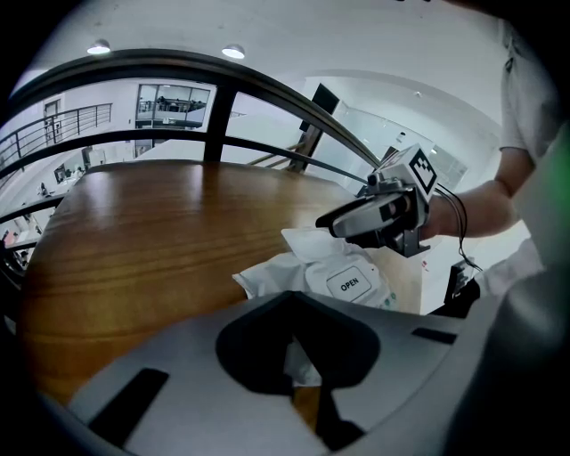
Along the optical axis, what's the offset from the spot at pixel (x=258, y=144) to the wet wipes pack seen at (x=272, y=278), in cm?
-34.3
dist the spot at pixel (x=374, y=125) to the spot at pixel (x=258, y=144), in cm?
400.7
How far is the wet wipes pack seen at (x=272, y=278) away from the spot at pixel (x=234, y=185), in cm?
23.4
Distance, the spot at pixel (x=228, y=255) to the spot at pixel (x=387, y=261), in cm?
35.8
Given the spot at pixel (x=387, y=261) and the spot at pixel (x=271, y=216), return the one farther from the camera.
spot at pixel (x=387, y=261)
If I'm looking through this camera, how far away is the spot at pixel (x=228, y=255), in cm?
15.3
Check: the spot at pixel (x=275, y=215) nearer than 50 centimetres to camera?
yes
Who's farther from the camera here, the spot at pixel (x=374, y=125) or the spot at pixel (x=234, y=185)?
spot at pixel (x=374, y=125)
